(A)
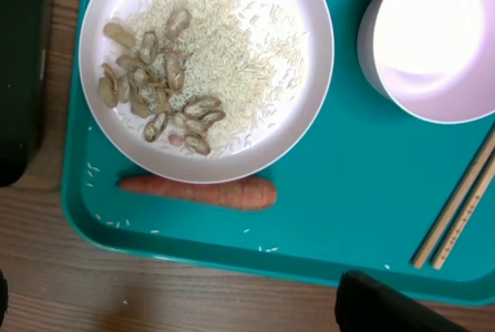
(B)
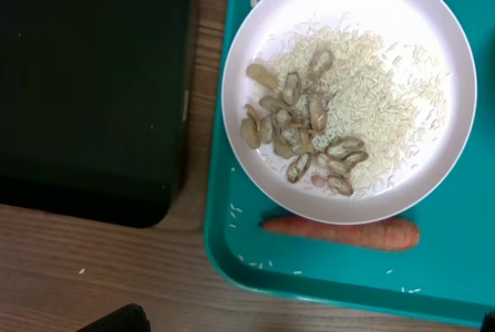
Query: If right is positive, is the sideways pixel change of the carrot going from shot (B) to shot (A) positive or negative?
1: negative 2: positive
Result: 1
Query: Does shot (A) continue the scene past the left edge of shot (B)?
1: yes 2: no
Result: 2
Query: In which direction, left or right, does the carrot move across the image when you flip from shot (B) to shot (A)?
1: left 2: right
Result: 1
